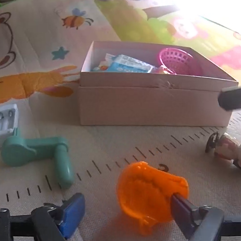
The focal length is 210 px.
(1) Depth to point (181, 183), please. Measure in centimetres. Return JSON.
Solution: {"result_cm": 13.4}
(2) how far away is point (36, 228) from the camera in this shot
Measure in centimetres. Return JSON.
Solution: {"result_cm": 7.4}
(3) distance from camera to the mat seen at (96, 153)? Measure in centimetres. Return JSON.
Solution: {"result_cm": 21.9}
(4) Report the depth value at point (193, 45). Measure in centimetres. Return JSON.
Solution: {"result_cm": 52.2}
(5) point (219, 89) or point (104, 169) nearer to camera
Return JSON.
Solution: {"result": "point (104, 169)"}
